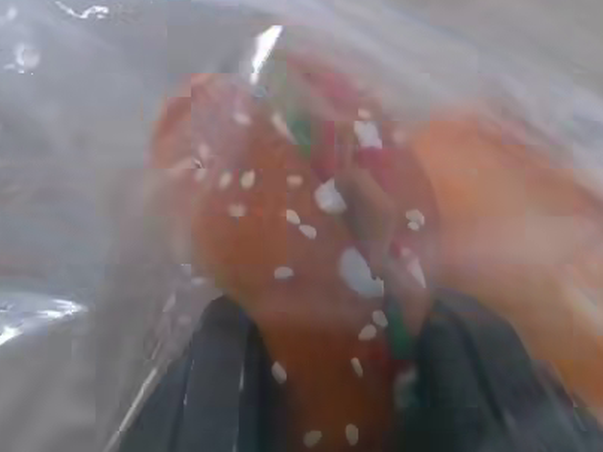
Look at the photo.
camera to the orange snack @ x=311, y=276 distance pls 7.0 cm
camera to the surface at x=329, y=316 distance pls 7.0 cm
How much distance lies between the orange snack @ x=311, y=276 and the surface at x=232, y=178, point to point? 1.7 cm
Where along the depth axis is the surface at x=433, y=384, counting from the camera? 6.8 cm
Work out how far the surface at x=552, y=437 is from the surface at x=433, y=384. 1.3 cm
Depth of the surface at x=552, y=437 from the viewer? 6.3 cm
Give me the direct distance from the surface at x=332, y=158 to the surface at x=173, y=428. 3.8 cm
